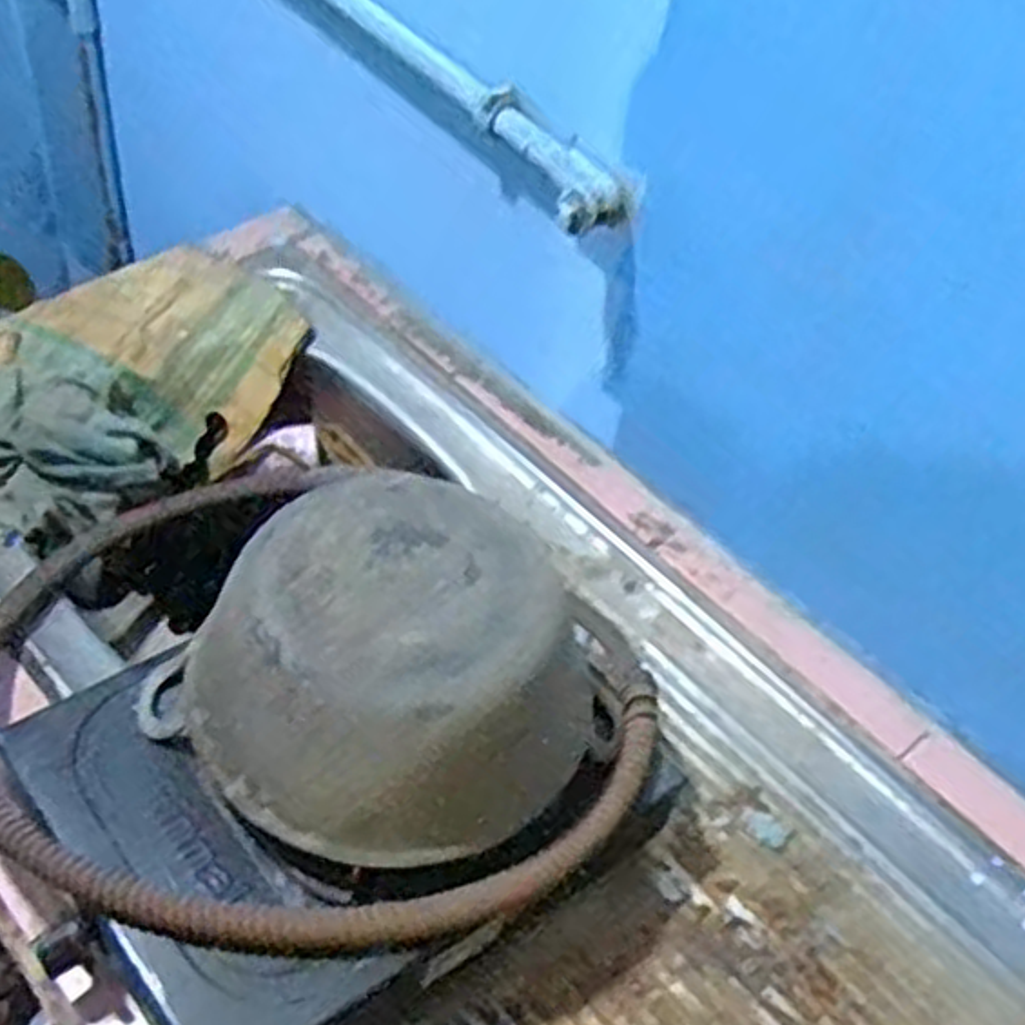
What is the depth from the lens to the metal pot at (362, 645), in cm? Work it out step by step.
Edges: (178, 690), (597, 690)
True size across the line of sight ≈ 24.2 cm
Size in the image = 597 - 178 = 419 px
Focal length ≈ 1160 px
Distance = focal length · true size / size in the image = 1160 · 24.2 / 419 = 67.0 cm
